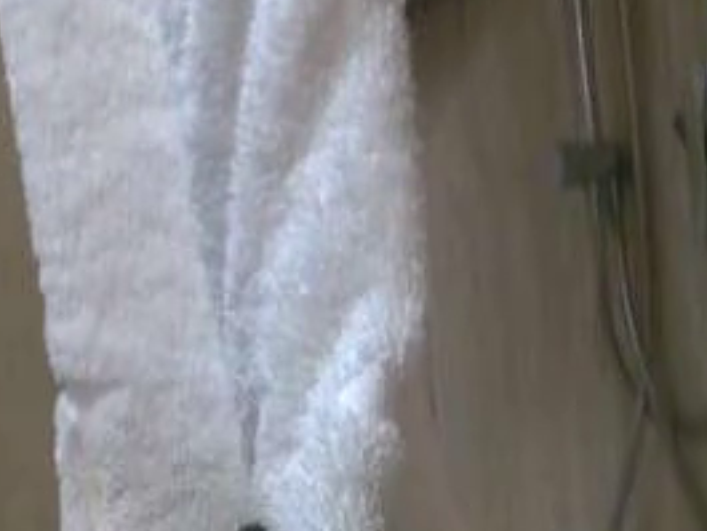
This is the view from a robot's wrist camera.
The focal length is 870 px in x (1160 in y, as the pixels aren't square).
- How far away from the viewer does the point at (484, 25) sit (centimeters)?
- 123.0 centimeters
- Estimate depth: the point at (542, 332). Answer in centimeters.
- 116.0 centimeters
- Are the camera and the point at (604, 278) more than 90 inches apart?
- no
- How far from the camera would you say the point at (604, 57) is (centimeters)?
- 105.1 centimeters
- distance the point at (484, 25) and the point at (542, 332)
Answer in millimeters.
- 329 millimeters
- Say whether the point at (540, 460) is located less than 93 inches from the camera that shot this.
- yes
